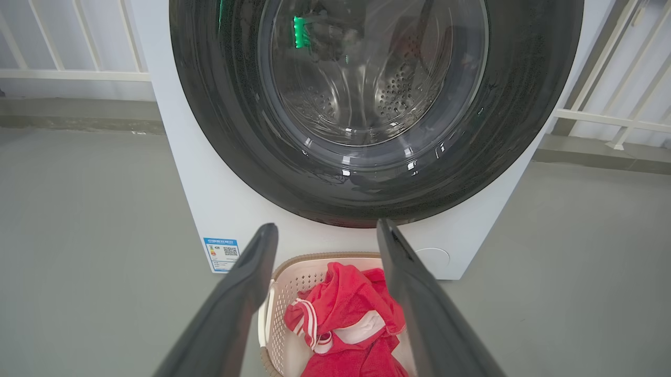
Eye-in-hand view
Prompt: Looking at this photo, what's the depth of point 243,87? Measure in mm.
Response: Approx. 333 millimeters.

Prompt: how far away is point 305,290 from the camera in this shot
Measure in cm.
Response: Approx. 48.4 centimeters.

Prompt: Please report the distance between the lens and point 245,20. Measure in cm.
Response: Approx. 29.4 centimeters.

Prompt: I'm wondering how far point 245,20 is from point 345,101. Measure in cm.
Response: Approx. 16.3 centimeters.

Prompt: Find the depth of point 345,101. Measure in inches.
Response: Approx. 15.1 inches.

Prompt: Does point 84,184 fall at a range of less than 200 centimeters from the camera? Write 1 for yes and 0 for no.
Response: 1

